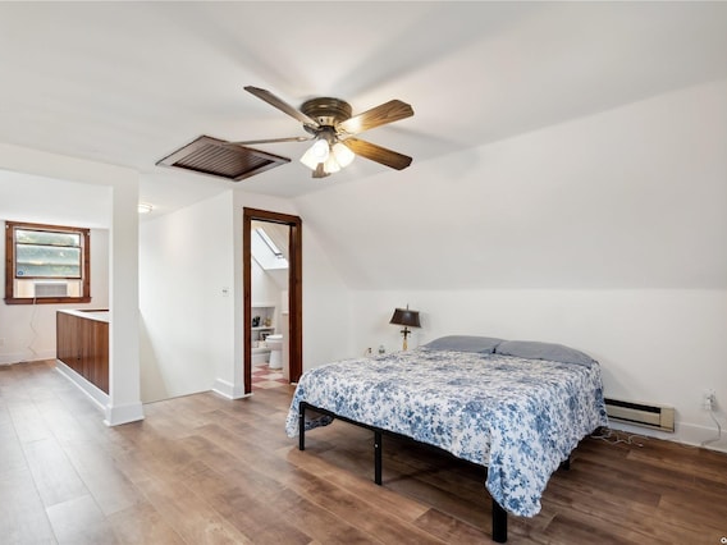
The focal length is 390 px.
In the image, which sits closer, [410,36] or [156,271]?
[410,36]

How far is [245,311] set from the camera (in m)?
4.57

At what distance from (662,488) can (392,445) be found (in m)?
1.79

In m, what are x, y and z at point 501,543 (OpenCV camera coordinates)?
(0.68, 1.35, 1.97)

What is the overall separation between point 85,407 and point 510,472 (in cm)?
426

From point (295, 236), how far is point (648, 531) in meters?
4.37

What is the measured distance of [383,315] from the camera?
540 centimetres

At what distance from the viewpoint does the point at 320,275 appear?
5487 millimetres

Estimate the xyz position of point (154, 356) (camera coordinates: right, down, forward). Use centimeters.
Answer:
(-332, 133, 618)

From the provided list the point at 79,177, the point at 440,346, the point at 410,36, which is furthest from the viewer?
the point at 440,346

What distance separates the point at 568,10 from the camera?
1.69m

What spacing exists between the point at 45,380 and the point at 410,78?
6.00 m

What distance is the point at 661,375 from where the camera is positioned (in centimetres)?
337

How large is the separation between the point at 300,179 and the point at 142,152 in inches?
58.5

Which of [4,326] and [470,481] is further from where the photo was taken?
[4,326]

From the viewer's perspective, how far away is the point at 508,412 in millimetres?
2137

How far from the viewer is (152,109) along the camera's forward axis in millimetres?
2559

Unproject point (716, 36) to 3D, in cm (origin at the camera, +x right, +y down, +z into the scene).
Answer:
(166, -111, 189)

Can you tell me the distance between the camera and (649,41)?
1906 mm

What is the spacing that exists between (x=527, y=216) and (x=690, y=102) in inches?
52.4

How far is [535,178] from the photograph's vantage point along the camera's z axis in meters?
3.21

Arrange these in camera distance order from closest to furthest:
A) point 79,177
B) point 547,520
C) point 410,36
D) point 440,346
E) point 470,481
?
point 410,36 < point 547,520 < point 470,481 < point 79,177 < point 440,346

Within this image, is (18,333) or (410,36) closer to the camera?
(410,36)
